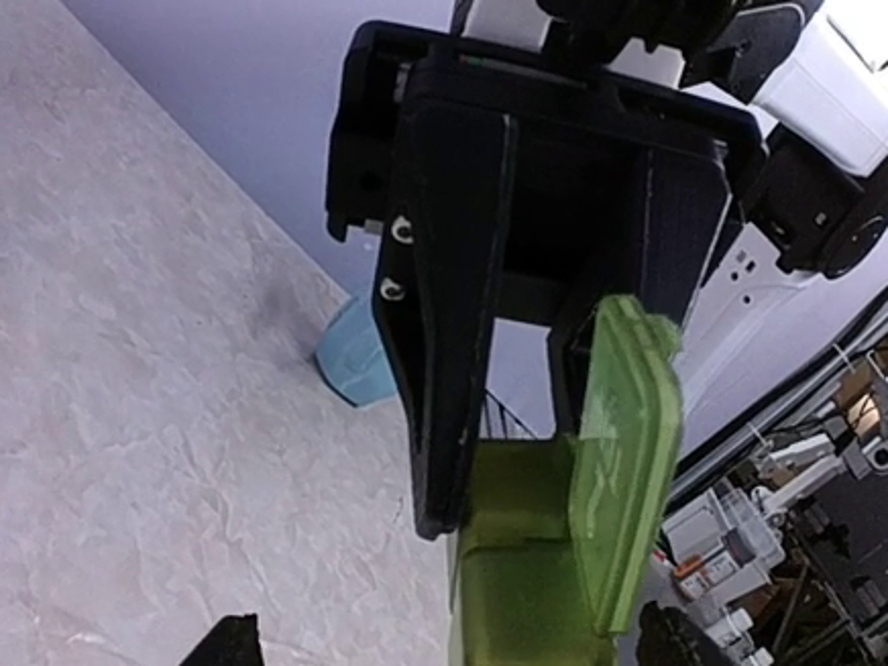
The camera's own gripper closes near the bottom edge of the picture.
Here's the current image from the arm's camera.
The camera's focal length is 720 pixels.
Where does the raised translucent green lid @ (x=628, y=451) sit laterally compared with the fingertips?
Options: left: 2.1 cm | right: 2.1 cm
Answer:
right: 2.1 cm
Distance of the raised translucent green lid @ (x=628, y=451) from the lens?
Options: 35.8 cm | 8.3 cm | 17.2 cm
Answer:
8.3 cm
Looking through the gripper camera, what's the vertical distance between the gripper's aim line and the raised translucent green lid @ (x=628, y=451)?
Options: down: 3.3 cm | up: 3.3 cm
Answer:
up: 3.3 cm
